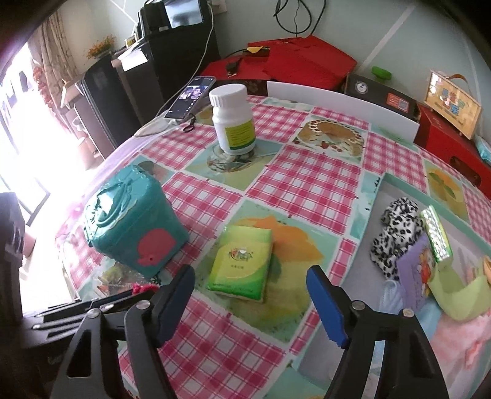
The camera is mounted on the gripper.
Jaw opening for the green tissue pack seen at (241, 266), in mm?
47 mm
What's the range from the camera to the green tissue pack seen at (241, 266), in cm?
15 cm
